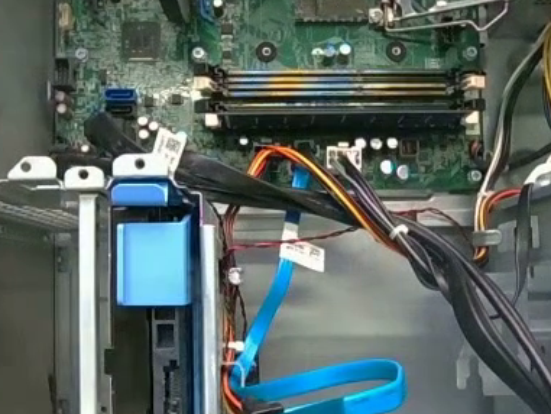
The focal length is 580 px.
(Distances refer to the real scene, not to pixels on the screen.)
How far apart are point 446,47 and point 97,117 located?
0.200 meters

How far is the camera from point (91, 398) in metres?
0.177

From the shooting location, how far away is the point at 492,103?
345mm

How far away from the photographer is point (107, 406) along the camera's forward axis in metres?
0.181

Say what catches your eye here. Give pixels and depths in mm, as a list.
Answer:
- disk [154,282]: 180 mm

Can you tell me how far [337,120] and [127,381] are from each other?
18.4 cm

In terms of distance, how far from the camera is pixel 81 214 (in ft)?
0.607

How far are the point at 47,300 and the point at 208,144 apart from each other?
0.412 ft

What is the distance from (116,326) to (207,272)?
0.112 ft

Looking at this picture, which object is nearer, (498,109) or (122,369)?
(122,369)

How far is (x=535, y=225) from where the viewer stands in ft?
0.894

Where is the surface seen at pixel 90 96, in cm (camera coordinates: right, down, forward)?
(-10.5, -6.2, 33.1)

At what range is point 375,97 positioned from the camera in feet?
1.079

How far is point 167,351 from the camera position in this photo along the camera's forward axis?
0.182m

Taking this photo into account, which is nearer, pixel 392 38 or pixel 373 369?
pixel 373 369

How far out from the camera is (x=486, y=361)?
217 mm

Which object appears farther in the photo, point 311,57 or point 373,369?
point 311,57

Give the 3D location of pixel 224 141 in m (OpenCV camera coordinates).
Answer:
(-0.029, -0.037, 0.330)
